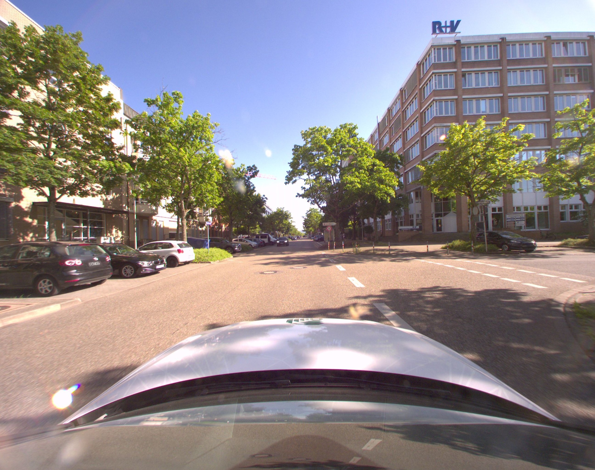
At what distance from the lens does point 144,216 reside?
2487 centimetres

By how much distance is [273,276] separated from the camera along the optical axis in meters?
8.21

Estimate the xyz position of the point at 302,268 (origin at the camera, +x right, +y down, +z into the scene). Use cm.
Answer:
(3, 155, 996)

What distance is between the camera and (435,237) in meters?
26.8

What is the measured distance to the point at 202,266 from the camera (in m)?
12.8

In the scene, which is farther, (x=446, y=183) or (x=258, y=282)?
(x=446, y=183)

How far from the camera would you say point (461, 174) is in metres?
14.5

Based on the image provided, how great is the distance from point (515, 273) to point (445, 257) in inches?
237

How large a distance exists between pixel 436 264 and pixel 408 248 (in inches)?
374

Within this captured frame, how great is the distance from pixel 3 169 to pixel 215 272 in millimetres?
9391

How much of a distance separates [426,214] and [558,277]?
84.2ft

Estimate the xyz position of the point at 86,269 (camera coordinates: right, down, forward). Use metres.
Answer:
(-6.79, 1.12, 7.01)

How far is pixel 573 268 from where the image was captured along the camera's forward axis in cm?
813

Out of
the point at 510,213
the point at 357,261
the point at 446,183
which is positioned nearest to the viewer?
the point at 357,261

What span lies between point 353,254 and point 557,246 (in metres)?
16.4

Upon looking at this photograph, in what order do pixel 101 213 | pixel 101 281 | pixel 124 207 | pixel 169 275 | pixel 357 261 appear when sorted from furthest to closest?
pixel 124 207 > pixel 101 213 > pixel 357 261 > pixel 169 275 > pixel 101 281

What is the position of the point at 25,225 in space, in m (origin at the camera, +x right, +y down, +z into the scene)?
(-18.22, -0.55, 14.68)

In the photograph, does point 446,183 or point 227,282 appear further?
point 446,183

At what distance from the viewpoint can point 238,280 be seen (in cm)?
779

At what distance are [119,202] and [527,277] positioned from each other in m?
29.8

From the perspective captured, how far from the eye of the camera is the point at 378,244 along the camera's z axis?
24.7 m

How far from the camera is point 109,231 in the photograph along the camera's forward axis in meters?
21.0

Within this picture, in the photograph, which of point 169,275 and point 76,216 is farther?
point 76,216
